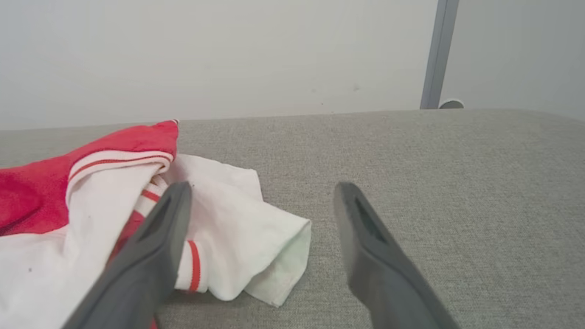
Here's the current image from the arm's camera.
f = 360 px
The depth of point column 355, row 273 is 3 in.
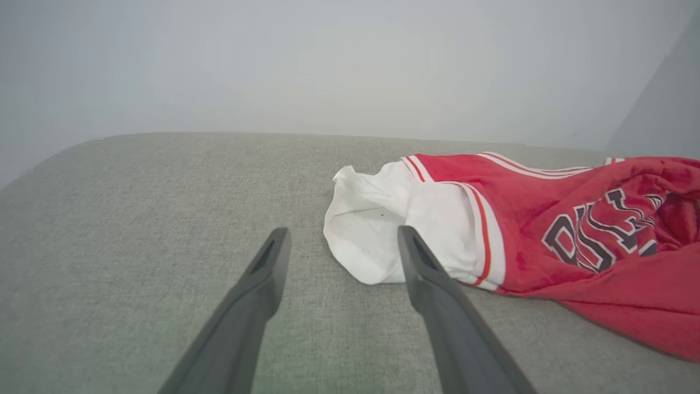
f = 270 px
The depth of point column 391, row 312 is 6 in.
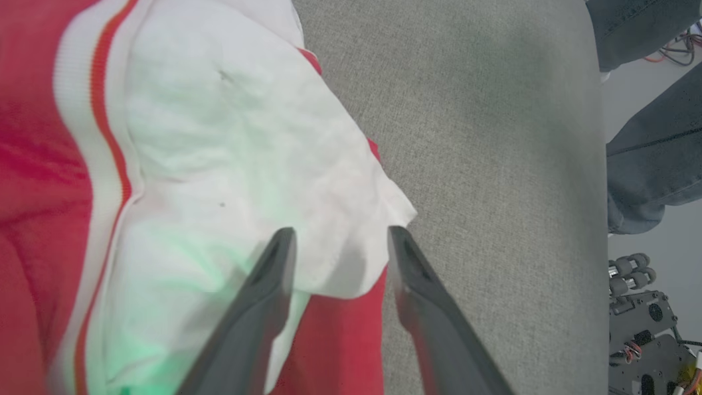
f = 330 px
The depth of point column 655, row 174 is 17 in.
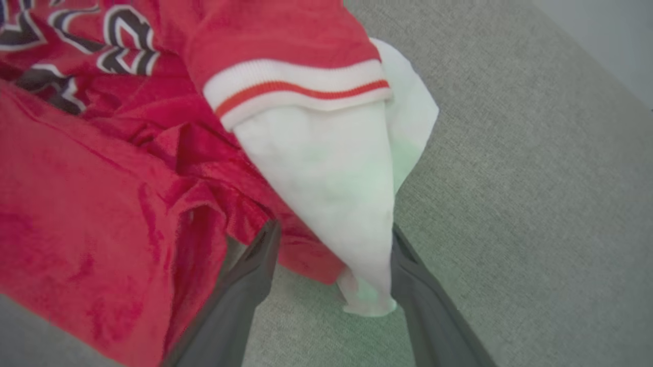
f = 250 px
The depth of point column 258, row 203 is 5 in.
